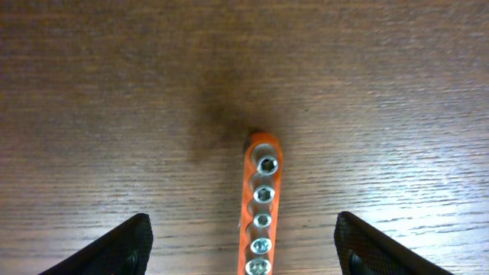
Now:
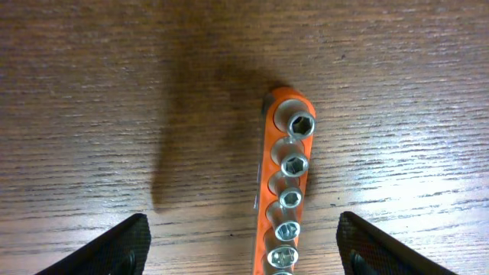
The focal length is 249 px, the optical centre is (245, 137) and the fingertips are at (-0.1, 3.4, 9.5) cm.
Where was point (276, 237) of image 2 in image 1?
[252, 251]
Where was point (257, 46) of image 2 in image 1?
[239, 102]
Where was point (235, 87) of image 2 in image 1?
[223, 131]
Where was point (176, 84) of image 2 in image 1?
[178, 128]
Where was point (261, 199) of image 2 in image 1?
[242, 219]
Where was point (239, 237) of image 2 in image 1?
[227, 251]
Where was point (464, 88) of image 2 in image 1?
[405, 135]
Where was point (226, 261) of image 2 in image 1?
[216, 271]
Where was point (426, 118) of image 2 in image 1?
[377, 158]
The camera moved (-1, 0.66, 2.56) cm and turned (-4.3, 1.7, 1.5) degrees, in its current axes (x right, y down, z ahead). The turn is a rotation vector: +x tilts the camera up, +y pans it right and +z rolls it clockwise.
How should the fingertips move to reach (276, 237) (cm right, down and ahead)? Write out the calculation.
In image 1: (252, 251)
Lens distortion: small
With the camera's turn undone = (252, 251) rotated by (4.3, -1.7, -1.5) degrees = (247, 229)
Parallax in x = 247 - 276 = -29 px
Pixels from centre = 247 - 245 = 2 px
Depth = (focal length * move right - pixels from centre * move ahead) / parallax = (249 * (-1) - 2 * 2.56) / (-29) = (-249 - 5.12) / (-29) = -254.12 / (-29) = 8.8 cm
Right of the camera = (x - centre x) * depth / focal length = (276 - 245) * 8.8 / 249 = 1.1 cm
Down from the camera = (y - centre y) * depth / focal length = (237 - 137) * 8.8 / 249 = 3.5 cm
From the fingertips = (right, down, depth) - fingertips = (1.1, 3.5, 8.8) - (-0.1, 3.4, 9.5) = (1.2, 0.1, -0.7) cm
Is that point where the fingertips would close? yes
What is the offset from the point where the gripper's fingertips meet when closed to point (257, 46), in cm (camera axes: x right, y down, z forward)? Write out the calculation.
In image 1: (239, 102)
Lens distortion: small
With the camera's turn undone = (239, 102) rotated by (4.3, -1.7, -1.5) degrees = (230, 83)
Parallax in y = 83 - 46 = 37 px
Pixels from centre = 83 - 137 = -54 px
Depth = (focal length * move down - pixels from centre * move ahead) / parallax = (249 * 0.66 - (-54) * 2.56) / 37 = (164.34 - (-138.24)) / 37 = 302.58 / 37 = 8.2 cm
Right of the camera = (x - centre x) * depth / focal length = (257 - 245) * 8.2 / 249 = 0.4 cm
Down from the camera = (y - centre y) * depth / focal length = (46 - 137) * 8.2 / 249 = -3.0 cm
From the fingertips = (right, down, depth) - fingertips = (0.4, -3.0, 8.2) - (-0.1, 3.4, 9.5) = (0.5, -6.4, -1.3) cm
Is that point where the fingertips would close? no
